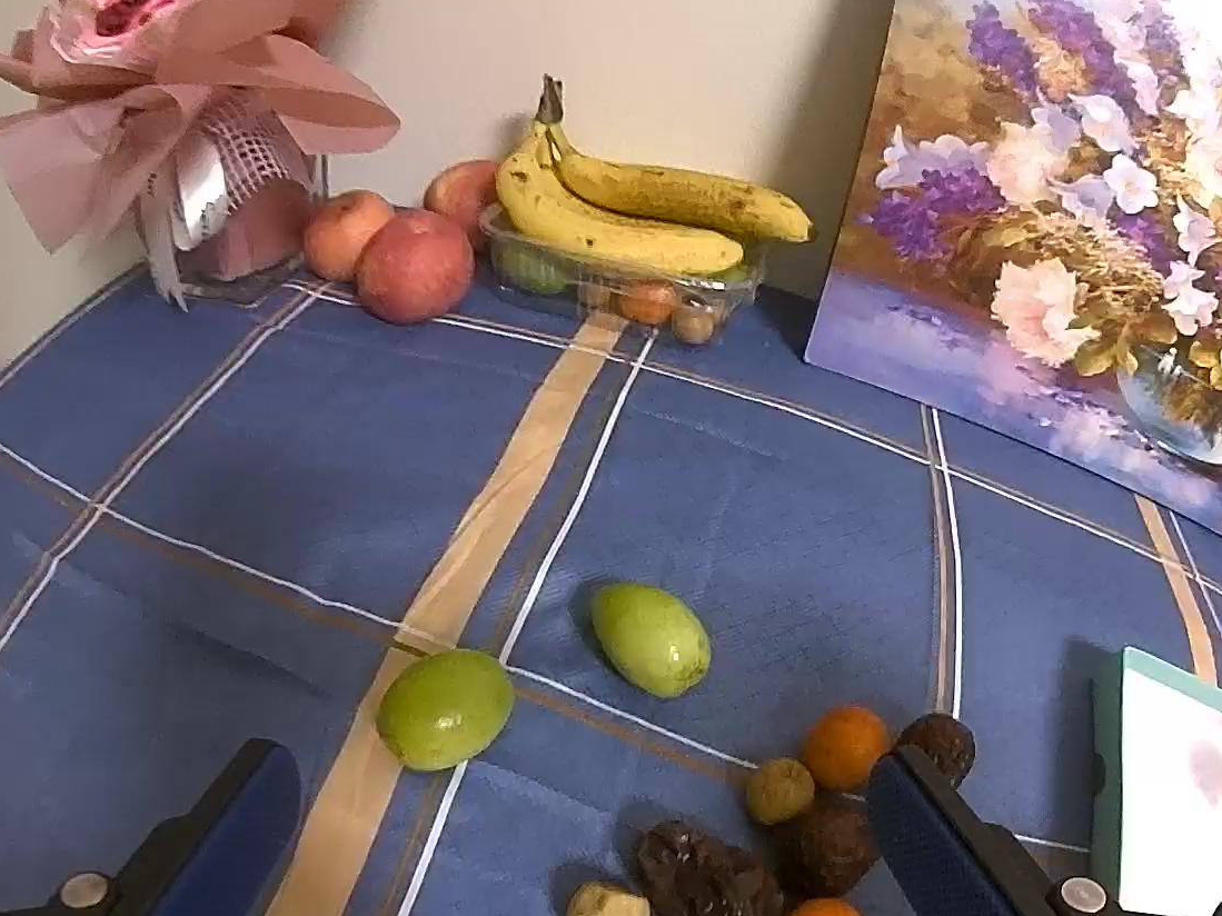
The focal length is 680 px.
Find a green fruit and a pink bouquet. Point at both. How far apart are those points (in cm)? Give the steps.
Green fruit: at (445, 707), depth ≈ 22.5 cm
Pink bouquet: at (186, 90), depth ≈ 23.8 cm
Gap across the image ≈ 31.3 cm
Depth gap = 23.8 − 22.5 = 1.3 cm
Distance = √(gap across the image² + depth gap²) = √(31.3² + 1.3²) = 31.3 cm
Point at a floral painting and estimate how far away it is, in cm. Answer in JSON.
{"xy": [1124, 236], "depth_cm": 30.4}
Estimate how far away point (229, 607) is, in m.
0.271
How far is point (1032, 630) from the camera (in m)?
0.301
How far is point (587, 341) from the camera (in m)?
0.420
